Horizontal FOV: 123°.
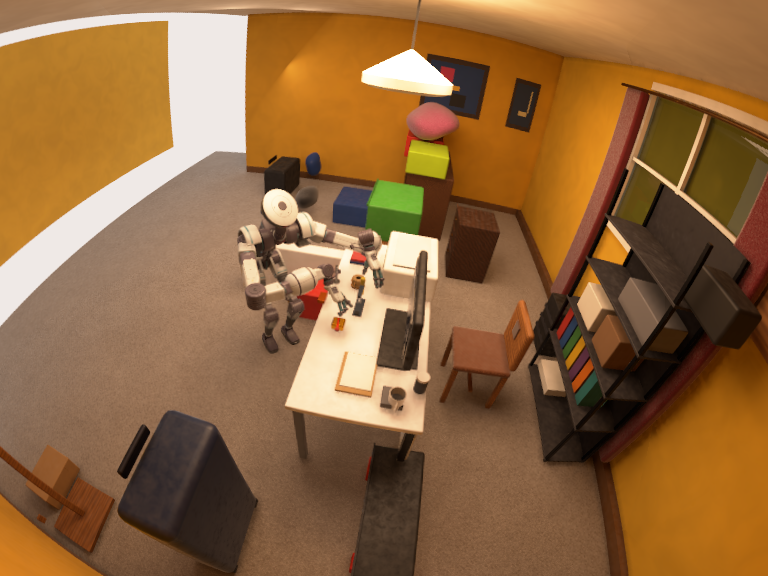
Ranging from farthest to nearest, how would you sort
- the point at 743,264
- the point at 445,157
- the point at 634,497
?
1. the point at 445,157
2. the point at 634,497
3. the point at 743,264

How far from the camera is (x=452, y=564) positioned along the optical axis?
1699 mm

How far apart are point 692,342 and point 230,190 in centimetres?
591.1

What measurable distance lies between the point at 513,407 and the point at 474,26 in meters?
4.310

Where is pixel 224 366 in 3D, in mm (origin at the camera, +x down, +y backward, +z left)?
(640, -2672, 1300)

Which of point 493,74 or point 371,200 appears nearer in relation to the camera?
point 371,200

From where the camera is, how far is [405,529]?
1662mm

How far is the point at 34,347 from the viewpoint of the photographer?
7.551 ft

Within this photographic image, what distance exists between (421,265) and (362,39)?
428.8 cm

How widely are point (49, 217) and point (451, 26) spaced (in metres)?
6.838

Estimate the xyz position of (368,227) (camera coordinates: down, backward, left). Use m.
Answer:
(-0.545, -3.191, 0.140)

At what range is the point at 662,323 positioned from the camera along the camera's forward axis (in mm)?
1407

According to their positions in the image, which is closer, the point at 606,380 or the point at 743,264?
the point at 743,264

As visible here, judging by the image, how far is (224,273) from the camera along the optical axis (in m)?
3.593

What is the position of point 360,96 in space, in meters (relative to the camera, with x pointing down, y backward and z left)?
(-2.910, -4.900, 0.357)

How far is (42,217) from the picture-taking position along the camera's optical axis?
372.8 cm

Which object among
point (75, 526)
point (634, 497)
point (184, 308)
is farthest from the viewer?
point (184, 308)

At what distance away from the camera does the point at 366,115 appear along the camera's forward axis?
507.8 centimetres

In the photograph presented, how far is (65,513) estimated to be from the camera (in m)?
1.354

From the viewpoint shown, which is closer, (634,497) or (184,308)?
(634,497)

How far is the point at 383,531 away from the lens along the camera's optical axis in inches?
64.64

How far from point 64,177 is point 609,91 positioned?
7731 mm

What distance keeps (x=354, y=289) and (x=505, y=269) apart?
253.7 centimetres
